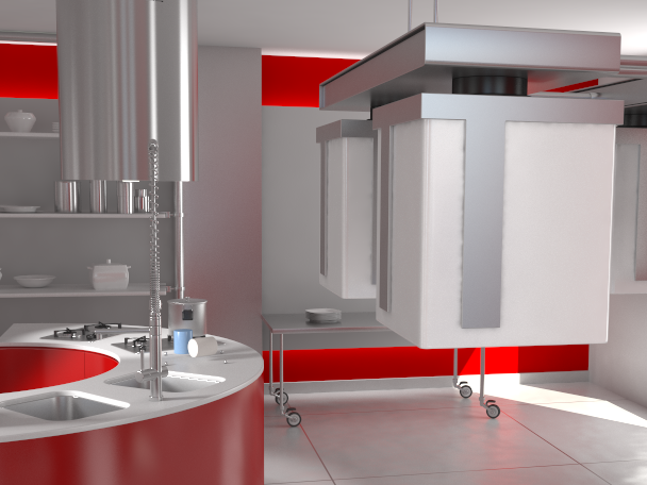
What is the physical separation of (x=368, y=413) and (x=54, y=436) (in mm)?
4000

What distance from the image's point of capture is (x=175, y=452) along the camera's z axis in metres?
3.27

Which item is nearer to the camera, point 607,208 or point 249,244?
point 607,208

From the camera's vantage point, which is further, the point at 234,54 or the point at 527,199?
the point at 234,54

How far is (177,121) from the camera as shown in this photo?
4447mm

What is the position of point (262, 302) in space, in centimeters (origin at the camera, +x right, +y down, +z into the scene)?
(-45, 45, 703)

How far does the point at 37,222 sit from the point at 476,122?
21.7ft

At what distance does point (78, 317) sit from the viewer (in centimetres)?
681

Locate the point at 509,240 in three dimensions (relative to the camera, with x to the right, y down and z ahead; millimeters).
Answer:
(91, -1, 456)

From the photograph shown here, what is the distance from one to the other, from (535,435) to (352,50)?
3.01m

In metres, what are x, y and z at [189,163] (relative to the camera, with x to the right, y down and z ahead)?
(-0.63, -0.37, 4.54)

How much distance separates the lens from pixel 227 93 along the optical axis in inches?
268

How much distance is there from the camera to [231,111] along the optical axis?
22.4ft

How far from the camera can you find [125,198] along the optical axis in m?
6.31

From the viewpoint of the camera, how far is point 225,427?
3513 mm

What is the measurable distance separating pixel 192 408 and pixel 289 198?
12.4 feet

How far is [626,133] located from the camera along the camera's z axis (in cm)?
67

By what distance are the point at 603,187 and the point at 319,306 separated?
21.9ft

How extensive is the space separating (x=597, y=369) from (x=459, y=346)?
7605 millimetres

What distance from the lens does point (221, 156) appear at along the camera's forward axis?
684cm

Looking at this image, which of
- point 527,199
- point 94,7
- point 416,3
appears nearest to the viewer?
point 527,199

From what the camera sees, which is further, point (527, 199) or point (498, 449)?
point (498, 449)

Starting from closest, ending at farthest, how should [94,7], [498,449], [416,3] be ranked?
[94,7]
[416,3]
[498,449]
